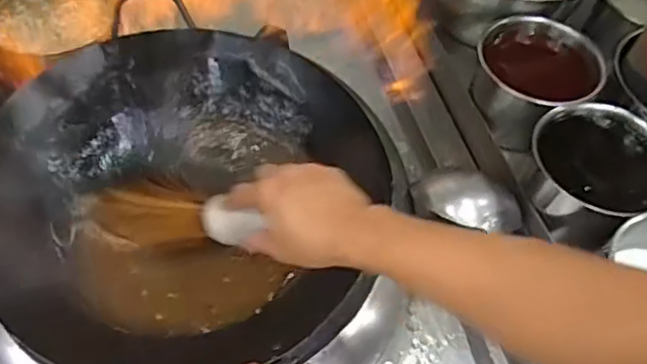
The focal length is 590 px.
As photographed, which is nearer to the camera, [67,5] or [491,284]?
[491,284]

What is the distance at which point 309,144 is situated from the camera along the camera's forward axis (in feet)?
2.445

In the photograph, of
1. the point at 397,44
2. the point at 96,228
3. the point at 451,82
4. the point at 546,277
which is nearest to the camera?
the point at 546,277

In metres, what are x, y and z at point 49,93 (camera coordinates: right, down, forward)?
(-0.331, -0.107, 0.693)

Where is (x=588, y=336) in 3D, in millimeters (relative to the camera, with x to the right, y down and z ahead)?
(154, 90, 358)

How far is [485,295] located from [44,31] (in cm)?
72.6

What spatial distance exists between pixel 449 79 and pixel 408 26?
14.8 cm

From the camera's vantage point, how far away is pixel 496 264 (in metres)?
0.403

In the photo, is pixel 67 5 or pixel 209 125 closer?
pixel 209 125

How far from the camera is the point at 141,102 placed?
745mm

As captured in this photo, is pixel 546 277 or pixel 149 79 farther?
pixel 149 79

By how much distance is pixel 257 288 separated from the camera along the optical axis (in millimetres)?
653

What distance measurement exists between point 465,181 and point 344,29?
24.1 centimetres

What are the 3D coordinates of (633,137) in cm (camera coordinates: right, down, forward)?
(36.9, -5.4, 73.2)

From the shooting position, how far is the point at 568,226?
719 millimetres

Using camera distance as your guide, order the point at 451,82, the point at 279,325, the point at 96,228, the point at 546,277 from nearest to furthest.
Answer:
1. the point at 546,277
2. the point at 279,325
3. the point at 96,228
4. the point at 451,82

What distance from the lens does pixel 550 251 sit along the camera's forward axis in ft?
1.267

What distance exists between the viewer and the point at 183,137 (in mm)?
766

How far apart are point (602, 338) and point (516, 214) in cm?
37.9

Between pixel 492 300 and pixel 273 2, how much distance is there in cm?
49.0

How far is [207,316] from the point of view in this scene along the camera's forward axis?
0.632 metres

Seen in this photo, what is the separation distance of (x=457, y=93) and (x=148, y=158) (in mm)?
438

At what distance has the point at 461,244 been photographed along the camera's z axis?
0.425m
